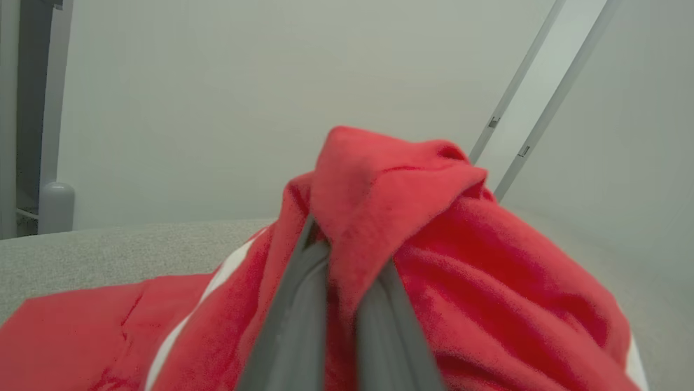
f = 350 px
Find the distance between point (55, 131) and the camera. about 42.5 centimeters
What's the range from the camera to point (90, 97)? about 42.6 centimeters
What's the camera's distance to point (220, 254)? about 28.6 centimeters
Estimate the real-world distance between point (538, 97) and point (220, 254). about 102.7 centimeters
